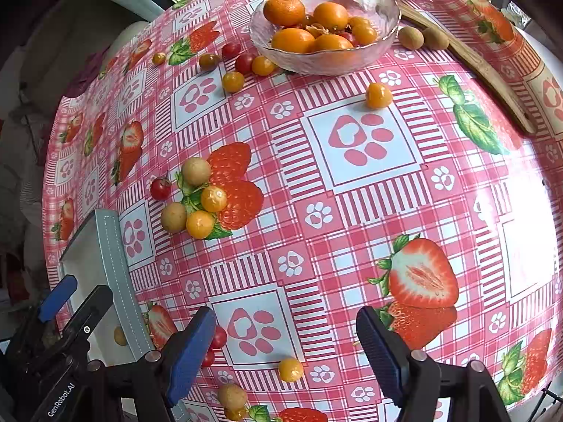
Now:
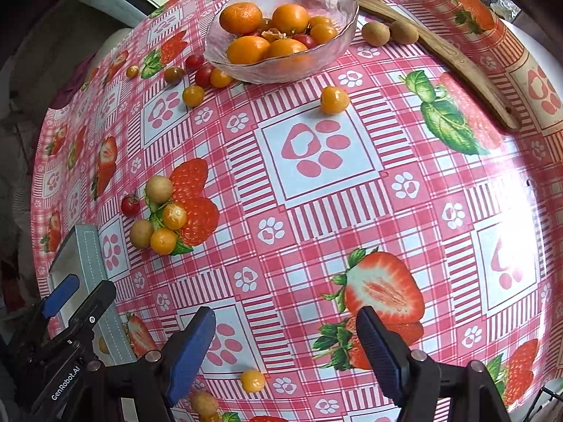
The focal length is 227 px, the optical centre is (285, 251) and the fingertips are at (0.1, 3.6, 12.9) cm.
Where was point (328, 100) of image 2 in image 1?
[374, 95]
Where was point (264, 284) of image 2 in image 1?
[309, 268]
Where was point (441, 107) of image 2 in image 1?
[470, 110]
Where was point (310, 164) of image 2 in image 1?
[356, 153]
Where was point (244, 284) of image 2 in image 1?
[288, 268]
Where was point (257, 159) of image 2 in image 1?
[304, 146]
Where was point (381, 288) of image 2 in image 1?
[422, 273]
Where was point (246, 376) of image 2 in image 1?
[284, 365]
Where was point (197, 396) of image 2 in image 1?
[224, 389]
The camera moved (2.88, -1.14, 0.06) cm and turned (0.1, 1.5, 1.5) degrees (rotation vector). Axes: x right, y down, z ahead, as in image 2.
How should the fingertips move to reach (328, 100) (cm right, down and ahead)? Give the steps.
In image 1: (374, 95)
Lens distortion: too large to triangulate
Depth by eye ≈ 12.4 cm
Right of the camera ≈ 2.9 cm
Down from the camera ≈ -10.0 cm
Offset = (right, down, depth) − fingertips = (2.9, -10.0, 12.4) − (0.1, 3.6, 12.9) = (2.8, -13.6, -0.5) cm
Between the fingers? no
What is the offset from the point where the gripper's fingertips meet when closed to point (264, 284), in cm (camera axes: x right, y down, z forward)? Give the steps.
In image 1: (309, 268)
Lens distortion: small
Without the rotation = (309, 268) rotated by (-0.1, -1.5, -1.5) degrees = (303, 268)
Parallax in x = 303 − 264 = 39 px
Pixels from centre = 303 − 285 = 18 px
Depth = (focal length × move right − pixels from centre × move ahead) / parallax = (227 × 2.88 − 18 × 0.06) / 39 = (653.76 − 1.08) / 39 = 652.68 / 39 = 16.7 cm
Right of the camera = (x − centre x) × depth / focal length = (264 − 285) × 16.7 / 227 = -1.5 cm
Down from the camera = (y − centre y) × depth / focal length = (284 − 251) × 16.7 / 227 = 2.4 cm
Offset = (right, down, depth) − fingertips = (-1.5, 2.4, 16.7) − (0.1, 3.6, 12.9) = (-1.6, -1.2, 3.8) cm
Between the fingers? no
